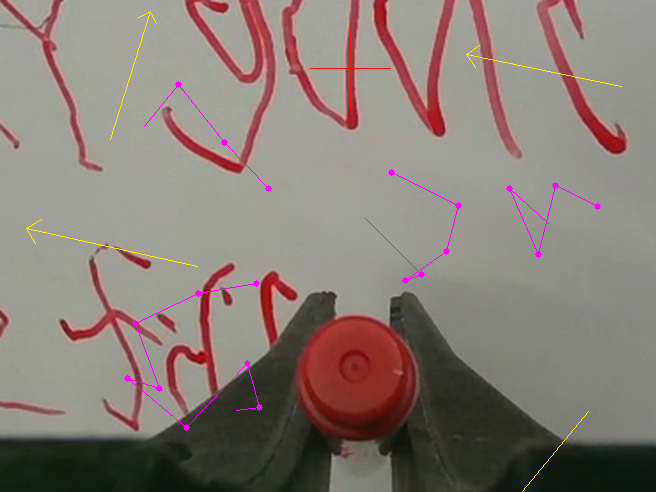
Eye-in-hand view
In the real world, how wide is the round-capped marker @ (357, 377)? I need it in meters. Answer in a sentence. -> The physical width of the round-capped marker @ (357, 377) comes out to 0.016 m.
